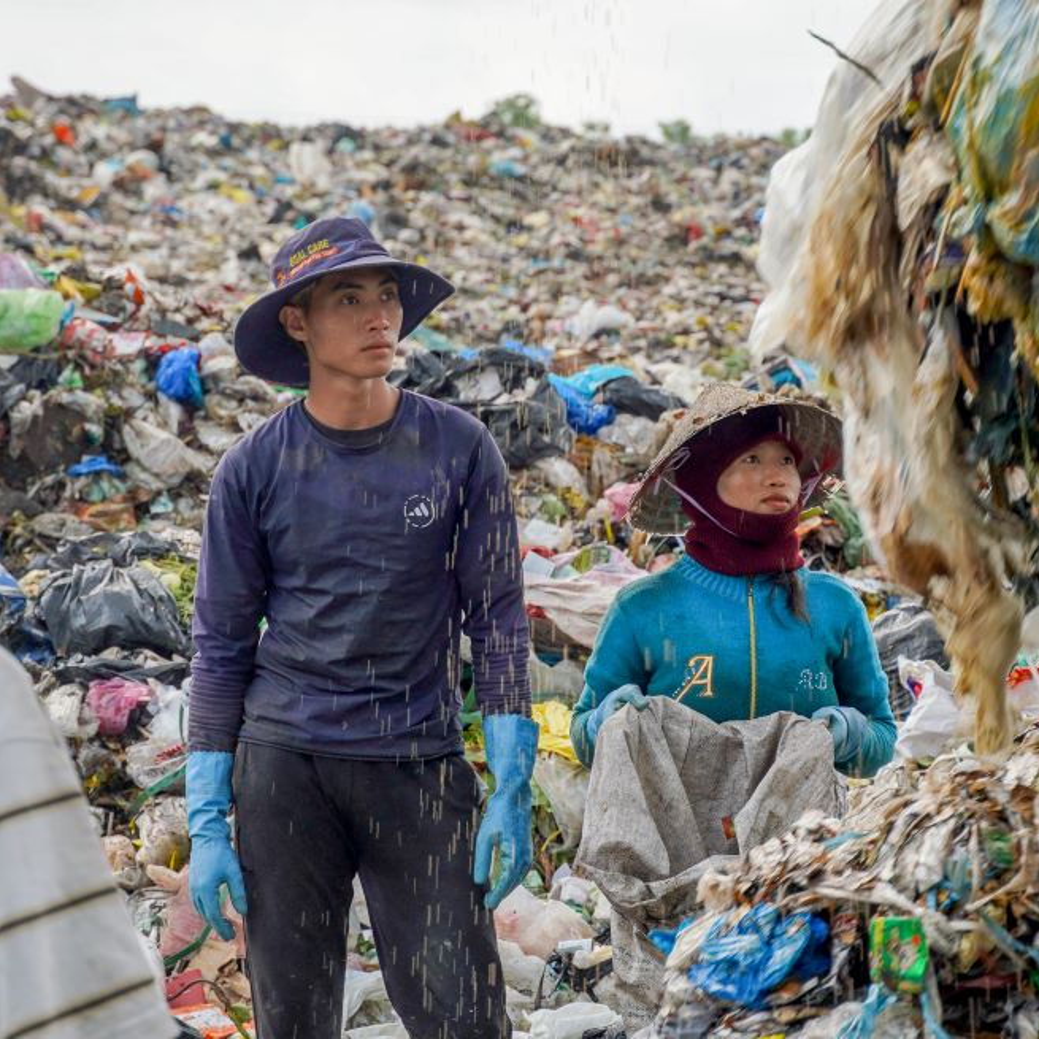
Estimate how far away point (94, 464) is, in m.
8.461
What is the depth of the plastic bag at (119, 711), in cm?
585.2
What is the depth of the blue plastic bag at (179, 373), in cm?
917.2
